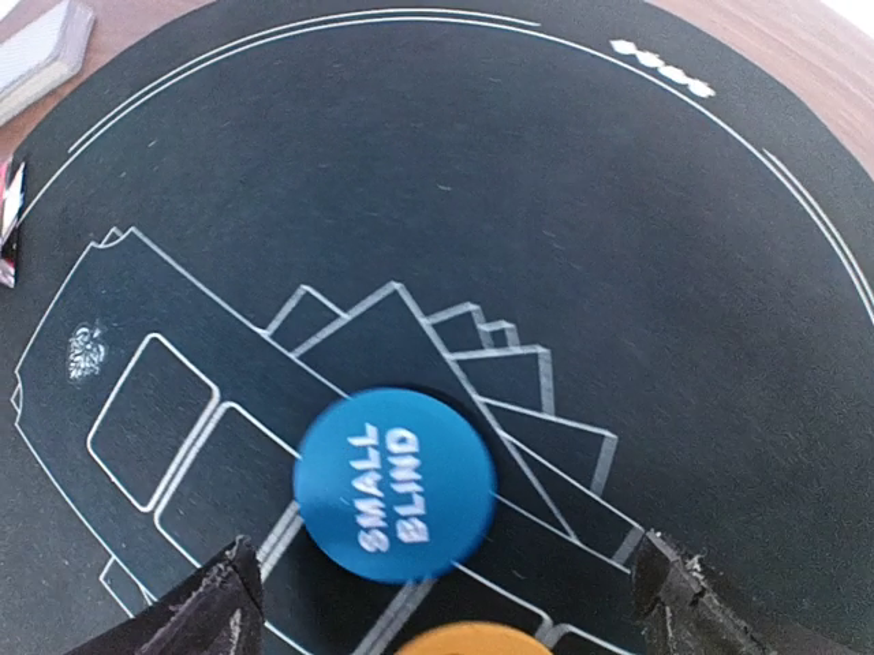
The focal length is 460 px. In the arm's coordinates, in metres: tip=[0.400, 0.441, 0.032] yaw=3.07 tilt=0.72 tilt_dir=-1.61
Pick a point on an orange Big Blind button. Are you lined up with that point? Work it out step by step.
Orange Big Blind button: at (471, 637)
Going straight down, the gripper lands at: (452, 563)
Offset right in the image ≈ 0.004 m
Offset up in the image ≈ -0.021 m
Image right, in the arm's axes = (cos(yaw), sin(yaw)) = (cos(3.07), sin(3.07)) = (-0.997, 0.072)
Image up, in the arm's axes = (-sin(yaw), cos(yaw)) = (-0.072, -0.997)
Move = offset right × image right + offset up × image up = 0.004 × (-0.997, 0.072) + (-0.021) × (-0.072, -0.997) = (-0.002, 0.021) m
Target = tip + move = (0.400, 0.441) + (-0.002, 0.021) = (0.398, 0.462) m
Length of the move = √((-0.002)² + 0.021²) = 0.021 m
Lined up (within 0.02 m)? 0.021 ≥ 0.02, so no
